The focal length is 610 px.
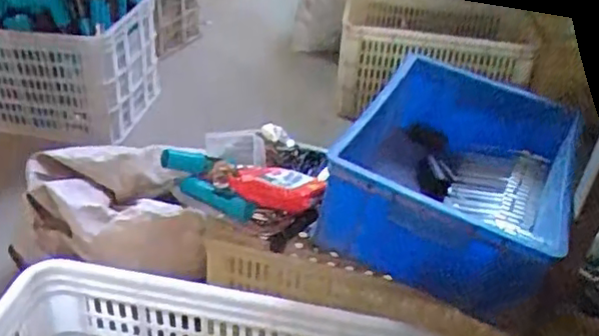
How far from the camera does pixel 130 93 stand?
4.546 feet

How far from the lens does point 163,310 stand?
30.20 inches

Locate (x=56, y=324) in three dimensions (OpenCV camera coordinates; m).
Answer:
(-0.321, 0.207, 0.806)

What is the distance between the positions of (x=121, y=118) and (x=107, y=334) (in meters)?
0.723

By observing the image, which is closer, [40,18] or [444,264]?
[444,264]

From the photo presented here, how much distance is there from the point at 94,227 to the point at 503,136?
690 millimetres

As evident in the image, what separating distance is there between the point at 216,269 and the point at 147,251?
4.89 inches

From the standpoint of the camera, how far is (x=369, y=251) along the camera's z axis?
834mm

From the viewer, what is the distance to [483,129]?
41.54 inches

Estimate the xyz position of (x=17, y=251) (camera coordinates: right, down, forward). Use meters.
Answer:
(-0.482, 0.143, 1.042)

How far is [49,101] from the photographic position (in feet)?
4.395

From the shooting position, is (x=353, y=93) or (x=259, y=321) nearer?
(x=259, y=321)

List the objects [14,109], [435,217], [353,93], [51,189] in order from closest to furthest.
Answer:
[435,217]
[51,189]
[14,109]
[353,93]

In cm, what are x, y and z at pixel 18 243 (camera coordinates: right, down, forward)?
(-47.3, 12.7, 102.5)

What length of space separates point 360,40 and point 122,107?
60.1cm

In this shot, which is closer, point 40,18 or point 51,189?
point 51,189

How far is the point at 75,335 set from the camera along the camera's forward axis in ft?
2.685

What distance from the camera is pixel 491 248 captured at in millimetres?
717

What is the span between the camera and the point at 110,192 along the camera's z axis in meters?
0.979

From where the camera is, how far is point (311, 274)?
0.875m

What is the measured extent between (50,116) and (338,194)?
0.870 m

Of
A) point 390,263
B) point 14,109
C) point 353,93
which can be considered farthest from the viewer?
point 353,93

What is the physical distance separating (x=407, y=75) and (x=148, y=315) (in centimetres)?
53.8
